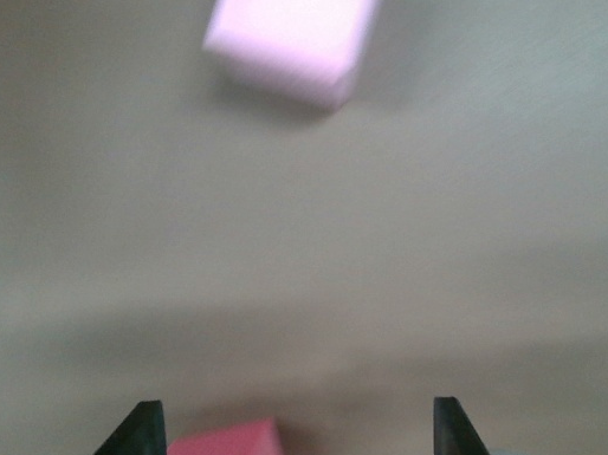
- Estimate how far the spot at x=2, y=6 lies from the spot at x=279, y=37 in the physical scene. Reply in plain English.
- The distance of the spot at x=279, y=37 from the spot at x=2, y=6 is about 17.5 cm.
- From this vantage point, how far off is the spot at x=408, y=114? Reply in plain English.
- The spot at x=408, y=114 appears at a camera distance of 24.5 cm.
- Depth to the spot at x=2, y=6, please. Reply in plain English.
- From where the picture was taken, the spot at x=2, y=6 is about 26.2 cm away.
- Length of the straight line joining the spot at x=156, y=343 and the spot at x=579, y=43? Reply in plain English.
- As the crow flies, the spot at x=156, y=343 to the spot at x=579, y=43 is 28.5 cm.
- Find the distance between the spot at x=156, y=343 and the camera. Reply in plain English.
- The spot at x=156, y=343 lies at roughly 26.8 cm from the camera.
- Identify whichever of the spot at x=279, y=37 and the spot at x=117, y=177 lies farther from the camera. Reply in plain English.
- Given the spot at x=279, y=37 and the spot at x=117, y=177, the farther one from the lens is the spot at x=117, y=177.
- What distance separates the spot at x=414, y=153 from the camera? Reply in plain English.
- The spot at x=414, y=153 is at a depth of 24.6 cm.
